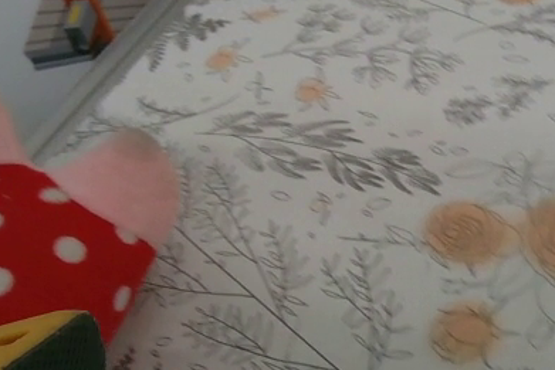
How far ahead of your fingertips is the pink plush toy at (13, 241), counting only the way the gripper faces? Measure in m. Roughly is fine.
Answer: 0.05 metres
The pink plush toy at (13, 241) — left of the gripper or not? Reply YES or NO.
Answer: YES
